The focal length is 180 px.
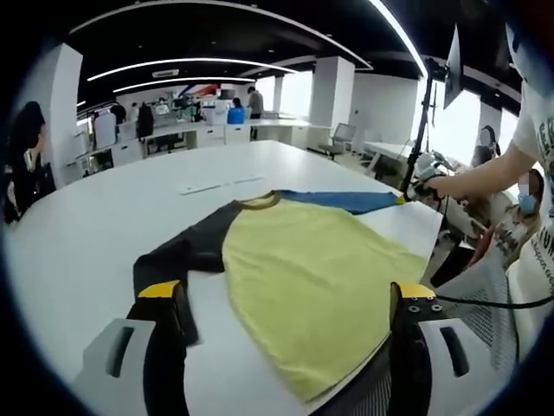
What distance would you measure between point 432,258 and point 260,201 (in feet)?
6.086

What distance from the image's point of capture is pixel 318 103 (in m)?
4.131

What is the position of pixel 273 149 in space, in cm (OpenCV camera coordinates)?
(-7.0, -33.4, 104.5)

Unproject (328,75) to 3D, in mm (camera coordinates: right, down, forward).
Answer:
(1088, -3256, 3655)

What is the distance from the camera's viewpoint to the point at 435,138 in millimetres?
2712

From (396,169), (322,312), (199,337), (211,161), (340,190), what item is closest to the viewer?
(199,337)

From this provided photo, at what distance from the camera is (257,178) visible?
627 millimetres

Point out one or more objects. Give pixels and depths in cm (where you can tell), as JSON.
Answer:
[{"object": "white table", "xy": [95, 217]}, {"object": "yellow-bodied raglan shirt", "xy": [312, 277], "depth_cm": 27.9}]

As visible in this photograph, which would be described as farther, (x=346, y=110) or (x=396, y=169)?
(x=346, y=110)

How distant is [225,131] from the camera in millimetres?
2256

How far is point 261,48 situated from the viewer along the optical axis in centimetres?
377.1

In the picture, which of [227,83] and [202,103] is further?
[227,83]

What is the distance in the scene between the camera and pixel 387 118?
406.7 centimetres

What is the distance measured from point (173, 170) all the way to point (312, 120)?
448.3cm

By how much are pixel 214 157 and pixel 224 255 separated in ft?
2.174

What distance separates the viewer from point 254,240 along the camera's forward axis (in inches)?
13.61

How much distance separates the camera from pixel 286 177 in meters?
0.663

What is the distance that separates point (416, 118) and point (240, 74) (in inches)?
256.14
